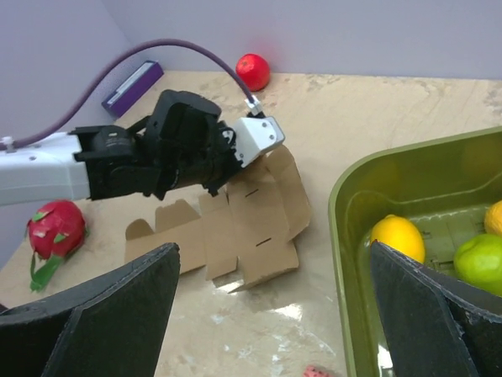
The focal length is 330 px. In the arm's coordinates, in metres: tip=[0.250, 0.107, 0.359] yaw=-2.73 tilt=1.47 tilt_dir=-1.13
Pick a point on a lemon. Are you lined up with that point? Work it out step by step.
Lemon: at (402, 237)
Spot straight below the gripper: (357, 364)
Error right in the image ~ 0.080 m
Error up in the image ~ 0.126 m
Image right, in the arm's axes = (cos(yaw), sin(yaw)) = (cos(-2.73), sin(-2.73)) = (-0.916, -0.400)
Image up, in the arm's axes = (-sin(yaw), cos(yaw)) = (0.400, -0.916)
Move = error right * image right + error up * image up = 0.080 * (-0.916, -0.400) + 0.126 * (0.400, -0.916) = (-0.023, -0.147) m
Target = tip + move = (0.250, 0.107) + (-0.023, -0.147) = (0.227, -0.040) m
Length of the move = sqrt((-0.023)**2 + (-0.147)**2) = 0.149 m
Lined up (within 0.02 m)? 0.149 >= 0.02, so no
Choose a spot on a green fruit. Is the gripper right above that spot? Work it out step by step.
Green fruit: at (492, 265)
Spot straight below the gripper: (357, 364)
Error right in the image ~ 0.163 m
Error up in the image ~ 0.077 m
Image right, in the arm's axes = (cos(yaw), sin(yaw)) = (cos(-2.73), sin(-2.73)) = (-0.916, -0.400)
Image up, in the arm's axes = (-sin(yaw), cos(yaw)) = (0.400, -0.916)
Move = error right * image right + error up * image up = 0.163 * (-0.916, -0.400) + 0.077 * (0.400, -0.916) = (-0.119, -0.136) m
Target = tip + move = (0.250, 0.107) + (-0.119, -0.136) = (0.131, -0.029) m
Length of the move = sqrt((-0.119)**2 + (-0.136)**2) = 0.181 m
Lined up (within 0.02 m)? 0.181 >= 0.02, so no
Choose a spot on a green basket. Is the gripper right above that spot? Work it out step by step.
Green basket: at (357, 252)
Spot straight below the gripper: (357, 364)
Error right in the image ~ 0.022 m
Error up in the image ~ 0.135 m
Image right, in the arm's axes = (cos(yaw), sin(yaw)) = (cos(-2.73), sin(-2.73)) = (-0.916, -0.400)
Image up, in the arm's axes = (-sin(yaw), cos(yaw)) = (0.400, -0.916)
Move = error right * image right + error up * image up = 0.022 * (-0.916, -0.400) + 0.135 * (0.400, -0.916) = (0.034, -0.132) m
Target = tip + move = (0.250, 0.107) + (0.034, -0.132) = (0.284, -0.025) m
Length of the move = sqrt(0.034**2 + (-0.132)**2) = 0.136 m
Lined up (within 0.02 m)? 0.136 >= 0.02, so no
